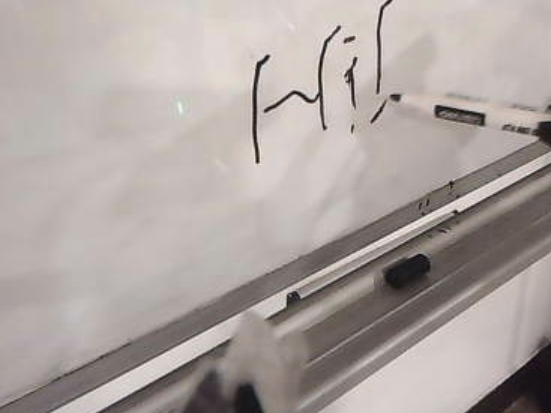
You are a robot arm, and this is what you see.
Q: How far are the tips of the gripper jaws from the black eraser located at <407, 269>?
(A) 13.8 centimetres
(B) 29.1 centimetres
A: (B) 29.1 centimetres
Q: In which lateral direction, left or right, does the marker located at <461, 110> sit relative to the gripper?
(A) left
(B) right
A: (B) right
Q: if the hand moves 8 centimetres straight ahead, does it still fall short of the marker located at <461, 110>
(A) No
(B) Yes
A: (B) Yes
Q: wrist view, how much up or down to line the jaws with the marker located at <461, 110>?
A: 1.0 centimetres up
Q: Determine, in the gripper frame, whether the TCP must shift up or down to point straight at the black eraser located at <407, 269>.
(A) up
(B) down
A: (B) down
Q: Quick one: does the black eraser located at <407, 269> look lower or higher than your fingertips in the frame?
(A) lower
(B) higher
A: (B) higher
